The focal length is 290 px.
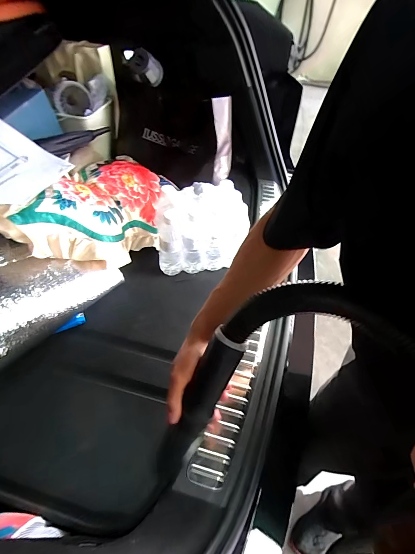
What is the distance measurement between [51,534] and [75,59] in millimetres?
1206

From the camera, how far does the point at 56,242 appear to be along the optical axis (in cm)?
63.6

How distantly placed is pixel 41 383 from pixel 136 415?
0.197 m

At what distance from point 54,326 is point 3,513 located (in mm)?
305

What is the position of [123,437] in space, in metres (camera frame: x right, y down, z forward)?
(-0.151, 0.287, 0.516)

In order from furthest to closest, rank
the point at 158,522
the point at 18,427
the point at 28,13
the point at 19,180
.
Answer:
1. the point at 28,13
2. the point at 19,180
3. the point at 18,427
4. the point at 158,522

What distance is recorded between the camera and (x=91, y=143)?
91.5 centimetres

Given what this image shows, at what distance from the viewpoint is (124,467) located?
48.7cm

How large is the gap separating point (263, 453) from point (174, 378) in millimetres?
253

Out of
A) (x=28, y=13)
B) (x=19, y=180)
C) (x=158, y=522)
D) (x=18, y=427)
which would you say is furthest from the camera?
(x=28, y=13)

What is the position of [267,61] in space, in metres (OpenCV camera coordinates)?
(0.198, -0.710, 0.949)

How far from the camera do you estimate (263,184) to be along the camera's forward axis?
42.46 inches

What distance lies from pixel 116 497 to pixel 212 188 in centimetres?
65.1

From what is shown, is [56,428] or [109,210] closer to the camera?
[56,428]

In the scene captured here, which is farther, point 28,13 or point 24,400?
point 28,13

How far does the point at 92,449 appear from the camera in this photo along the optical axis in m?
0.500

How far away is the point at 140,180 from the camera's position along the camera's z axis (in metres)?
0.848

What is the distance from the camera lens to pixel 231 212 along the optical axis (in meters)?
0.683

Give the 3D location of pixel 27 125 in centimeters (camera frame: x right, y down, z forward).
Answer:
(-53.2, -44.6, 85.0)

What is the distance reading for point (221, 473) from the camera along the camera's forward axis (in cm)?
46.6

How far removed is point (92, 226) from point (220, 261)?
0.329 meters

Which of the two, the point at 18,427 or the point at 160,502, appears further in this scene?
the point at 18,427

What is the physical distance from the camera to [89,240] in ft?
2.173
